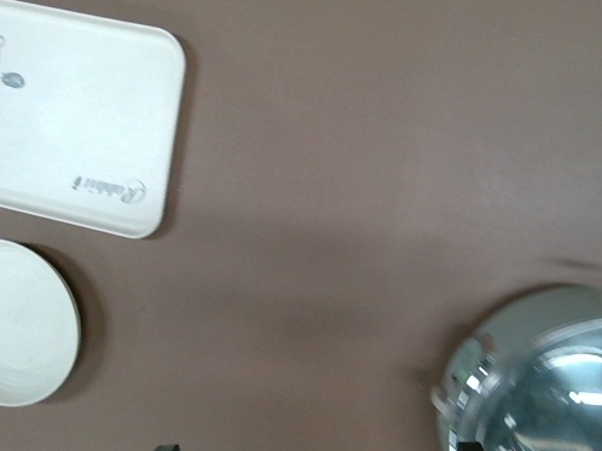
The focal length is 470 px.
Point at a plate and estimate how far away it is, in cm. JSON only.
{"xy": [18, 306], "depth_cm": 55.0}
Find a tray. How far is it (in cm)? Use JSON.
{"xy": [73, 94], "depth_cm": 50.5}
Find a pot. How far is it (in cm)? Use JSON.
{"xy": [594, 394], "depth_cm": 43.4}
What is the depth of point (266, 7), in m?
0.467
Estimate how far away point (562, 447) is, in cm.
43.9
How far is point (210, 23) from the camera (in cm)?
47.7
